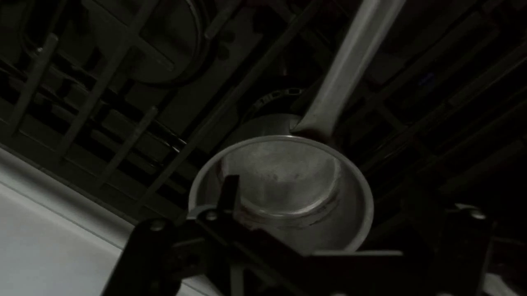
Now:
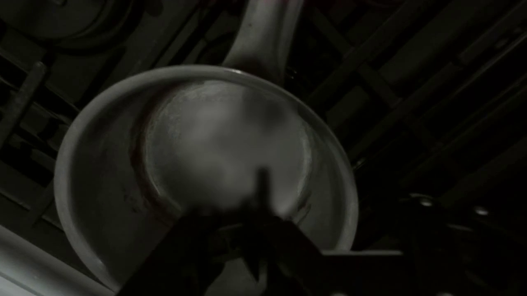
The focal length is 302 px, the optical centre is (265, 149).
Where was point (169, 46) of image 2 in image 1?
[242, 94]
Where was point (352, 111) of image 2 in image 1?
[370, 133]
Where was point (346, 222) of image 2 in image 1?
[366, 218]
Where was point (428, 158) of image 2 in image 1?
[425, 165]
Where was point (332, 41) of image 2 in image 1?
[358, 89]
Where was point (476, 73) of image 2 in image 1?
[462, 108]
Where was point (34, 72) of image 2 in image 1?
[150, 112]
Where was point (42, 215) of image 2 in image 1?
[144, 204]
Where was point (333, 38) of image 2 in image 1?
[359, 87]
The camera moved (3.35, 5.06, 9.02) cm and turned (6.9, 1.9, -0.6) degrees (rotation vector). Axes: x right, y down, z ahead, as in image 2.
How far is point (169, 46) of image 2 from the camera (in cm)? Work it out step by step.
In image 1: (242, 94)
Lens distortion: small
Corrected for the turn = (242, 94) rotated by (-6.9, -1.9, 0.6) degrees = (233, 131)
Shift in y = 131 - 46 = 85 px
Pixels from centre = 131 - 149 = -18 px
Depth = (focal length * move down - pixels from centre * move ahead) / shift = (302 * 5.06 - (-18) * 9.02) / 85 = (1528.12 - (-162.36)) / 85 = 1690.48 / 85 = 19.9 cm
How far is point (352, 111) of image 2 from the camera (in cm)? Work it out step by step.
In image 1: (370, 133)
Lens distortion: small
Corrected for the turn = (370, 133) rotated by (-6.9, -1.9, 0.6) degrees = (359, 170)
Shift in y = 170 - 111 = 59 px
Pixels from centre = 170 - 149 = 21 px
Depth = (focal length * move down - pixels from centre * move ahead) / shift = (302 * 5.06 - 21 * 9.02) / 59 = (1528.12 - 189.42) / 59 = 1338.7 / 59 = 22.7 cm
